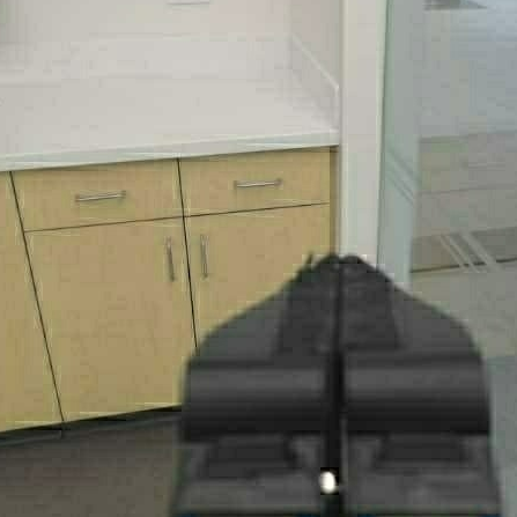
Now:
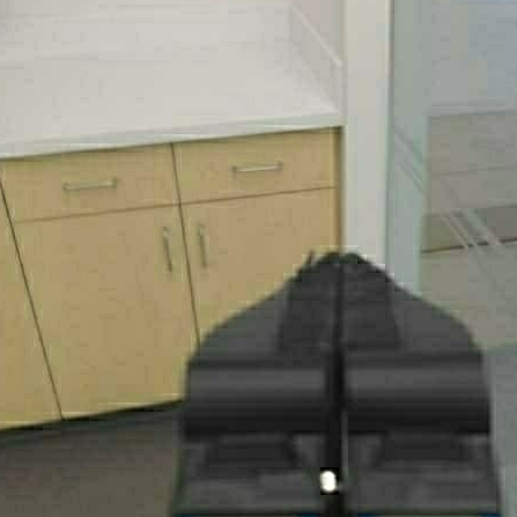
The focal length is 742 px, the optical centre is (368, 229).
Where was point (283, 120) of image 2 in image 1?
[286, 138]
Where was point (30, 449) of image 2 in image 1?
[30, 451]
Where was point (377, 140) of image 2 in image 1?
[375, 159]
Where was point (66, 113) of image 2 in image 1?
[77, 126]
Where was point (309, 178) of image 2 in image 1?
[309, 194]
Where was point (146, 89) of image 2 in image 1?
[154, 105]
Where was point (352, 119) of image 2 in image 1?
[347, 139]
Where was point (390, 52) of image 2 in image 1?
[390, 76]
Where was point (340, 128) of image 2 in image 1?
[337, 147]
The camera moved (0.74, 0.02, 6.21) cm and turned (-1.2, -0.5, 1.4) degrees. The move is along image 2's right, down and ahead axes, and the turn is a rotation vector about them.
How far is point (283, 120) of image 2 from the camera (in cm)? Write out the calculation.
Match in image 1: (286, 138)
Lens distortion: small
Without the rotation = (286, 138) rotated by (1.2, 0.5, -1.4) degrees = (290, 124)
Parallax in x = 290 - 283 = 7 px, too small to triangulate
Estimated depth ≈ 146.8 cm
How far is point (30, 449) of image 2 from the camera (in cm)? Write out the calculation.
Match in image 1: (30, 451)
Lens distortion: small
Without the rotation = (30, 451) rotated by (1.2, 0.5, -1.4) degrees = (45, 441)
Parallax in x = 45 - 30 = 15 px
Pixels from centre = 45 - 368 = -323 px
Depth = (focal length × move right - pixels from centre × move ahead) / parallax = (742 × 0.74 - (-323) × 6.21) / 15 = (549.08 - (-2005.83)) / 15 = 2554.91 / 15 = 170.3 cm
